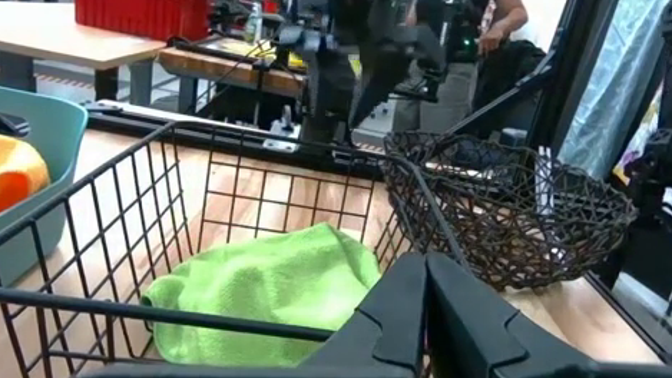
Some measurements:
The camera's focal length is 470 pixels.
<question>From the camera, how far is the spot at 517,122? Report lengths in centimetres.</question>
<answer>75.4 cm</answer>
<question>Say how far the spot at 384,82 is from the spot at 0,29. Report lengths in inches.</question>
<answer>62.0 in</answer>
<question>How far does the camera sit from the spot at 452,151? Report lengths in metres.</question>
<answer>0.730 m</answer>
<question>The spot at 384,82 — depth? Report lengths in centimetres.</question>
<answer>46.2 cm</answer>
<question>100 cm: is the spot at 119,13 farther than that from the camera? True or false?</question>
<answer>True</answer>
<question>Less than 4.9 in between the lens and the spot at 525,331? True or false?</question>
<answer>True</answer>
